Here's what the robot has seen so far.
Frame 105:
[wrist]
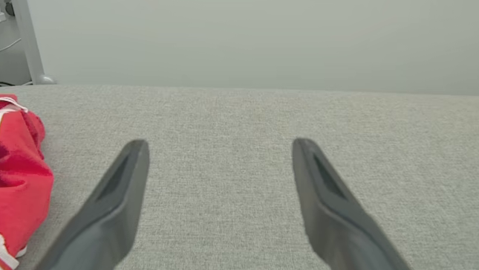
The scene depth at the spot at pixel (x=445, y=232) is 27.5 centimetres.
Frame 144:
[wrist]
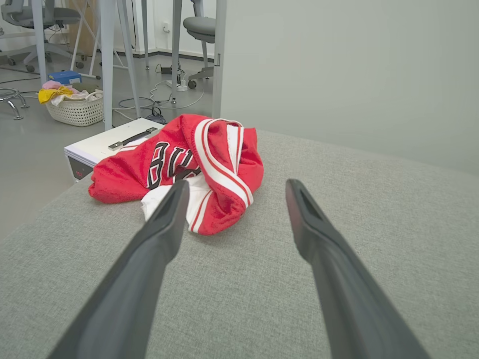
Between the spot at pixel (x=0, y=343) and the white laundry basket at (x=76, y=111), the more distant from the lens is the white laundry basket at (x=76, y=111).
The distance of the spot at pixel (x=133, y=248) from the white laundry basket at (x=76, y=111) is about 137.9 centimetres.
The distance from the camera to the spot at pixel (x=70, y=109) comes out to 114.8 centimetres.
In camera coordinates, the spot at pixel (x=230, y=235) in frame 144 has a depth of 26.1 centimetres.
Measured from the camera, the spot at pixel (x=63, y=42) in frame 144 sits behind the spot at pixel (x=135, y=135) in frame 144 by 137.9 centimetres.
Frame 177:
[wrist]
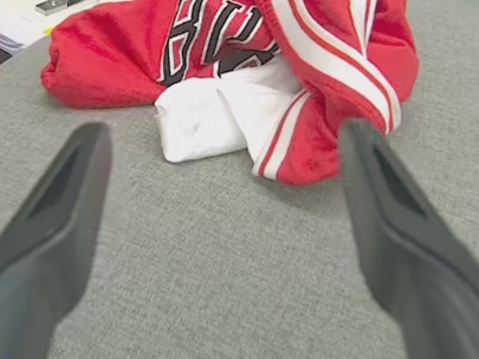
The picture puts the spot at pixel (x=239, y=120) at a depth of 29.2 centimetres.
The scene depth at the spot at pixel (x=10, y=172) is 28.7 centimetres.
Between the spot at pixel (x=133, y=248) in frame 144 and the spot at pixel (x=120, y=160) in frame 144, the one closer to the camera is the spot at pixel (x=133, y=248) in frame 144.
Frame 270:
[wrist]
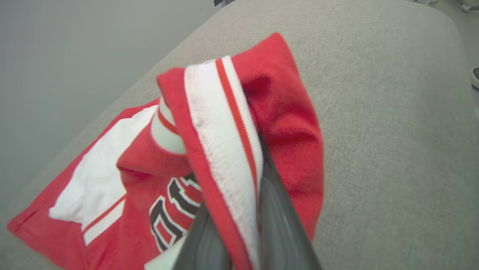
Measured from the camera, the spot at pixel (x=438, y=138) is 18.3 centimetres away.
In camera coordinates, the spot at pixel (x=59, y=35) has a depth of 36.9 centimetres.
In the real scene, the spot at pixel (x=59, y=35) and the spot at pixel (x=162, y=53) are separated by 25.8 centimetres, point to point.
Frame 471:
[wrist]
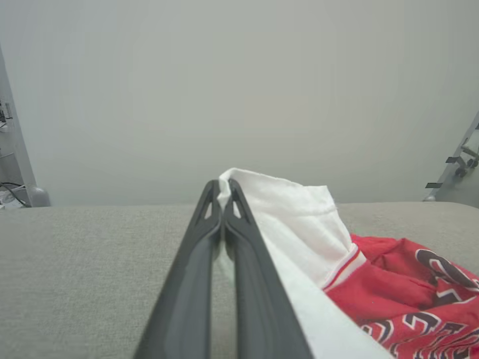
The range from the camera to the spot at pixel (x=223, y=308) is 24.8 centimetres.
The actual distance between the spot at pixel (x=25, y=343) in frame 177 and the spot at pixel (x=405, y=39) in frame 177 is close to 29.4 centimetres.
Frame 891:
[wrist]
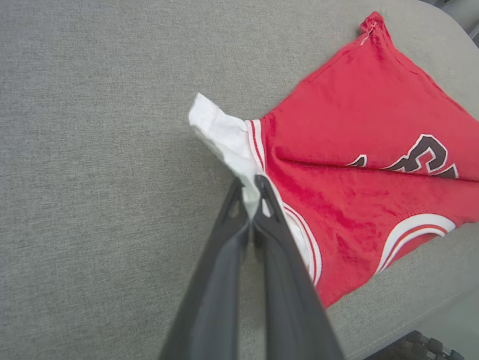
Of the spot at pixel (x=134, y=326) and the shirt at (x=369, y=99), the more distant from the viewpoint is the shirt at (x=369, y=99).
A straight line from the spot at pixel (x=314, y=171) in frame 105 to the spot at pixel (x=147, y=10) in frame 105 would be 60.1 centimetres long.
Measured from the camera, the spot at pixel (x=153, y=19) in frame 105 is 62.7 centimetres away.
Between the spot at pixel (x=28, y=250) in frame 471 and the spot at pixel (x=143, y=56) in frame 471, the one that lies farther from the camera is the spot at pixel (x=143, y=56) in frame 471.
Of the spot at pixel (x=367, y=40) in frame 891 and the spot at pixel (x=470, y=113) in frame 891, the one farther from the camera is the spot at pixel (x=470, y=113) in frame 891.
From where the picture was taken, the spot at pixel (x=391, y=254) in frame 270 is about 13.2 centimetres away.
